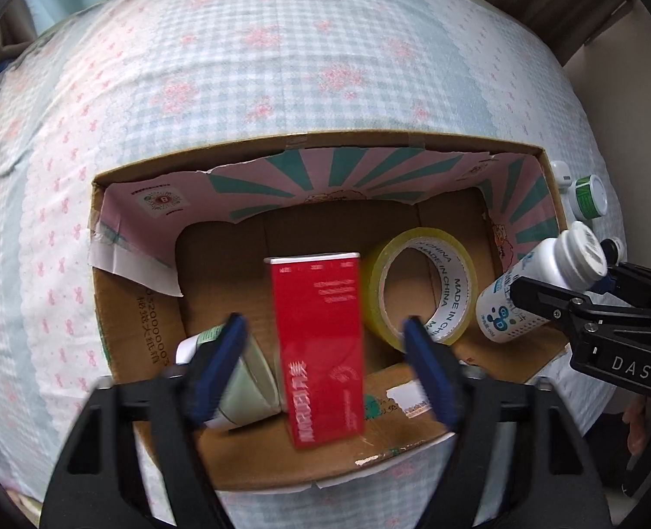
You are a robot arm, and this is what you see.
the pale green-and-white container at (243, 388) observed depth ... 0.131 m
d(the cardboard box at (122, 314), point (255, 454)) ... 0.106 m
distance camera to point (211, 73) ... 0.203 m
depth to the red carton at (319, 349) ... 0.096 m
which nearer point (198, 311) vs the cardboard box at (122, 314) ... the cardboard box at (122, 314)
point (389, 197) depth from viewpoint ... 0.208 m
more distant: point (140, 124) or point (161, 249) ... point (140, 124)
